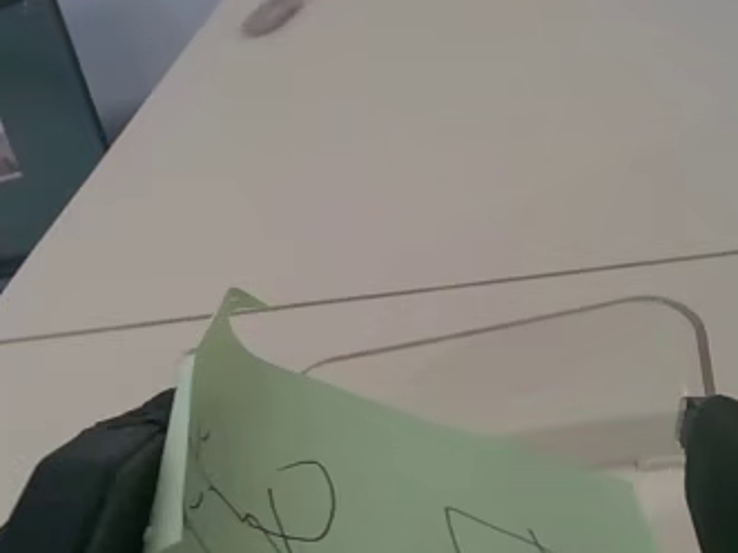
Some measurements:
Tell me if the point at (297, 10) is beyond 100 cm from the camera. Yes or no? No.
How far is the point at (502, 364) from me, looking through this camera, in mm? 270 mm.
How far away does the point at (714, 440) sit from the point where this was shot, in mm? 89 mm.
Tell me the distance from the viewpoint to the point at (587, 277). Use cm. 28.6 cm.
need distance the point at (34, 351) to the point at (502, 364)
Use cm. 23.7 cm.
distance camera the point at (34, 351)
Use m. 0.403 m.
